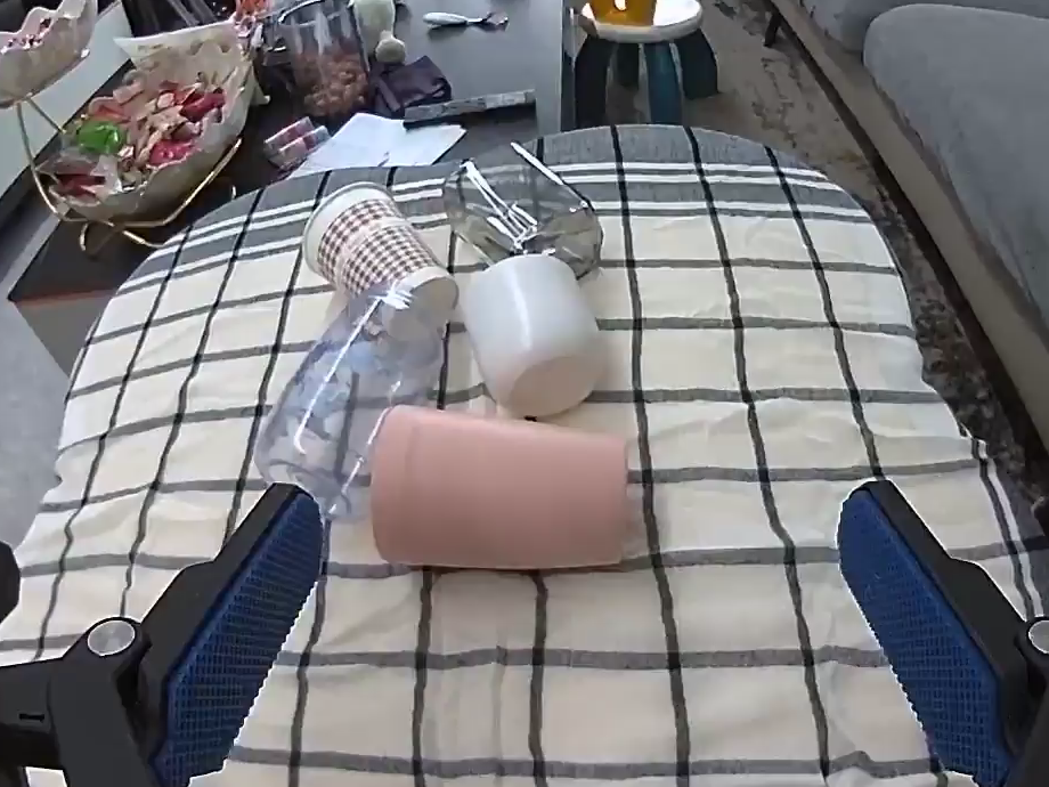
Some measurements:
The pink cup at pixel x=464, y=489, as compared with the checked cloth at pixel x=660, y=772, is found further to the left in the image.
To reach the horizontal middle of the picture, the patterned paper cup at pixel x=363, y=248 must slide right.
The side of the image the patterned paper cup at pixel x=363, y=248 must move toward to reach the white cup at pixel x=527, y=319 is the right.
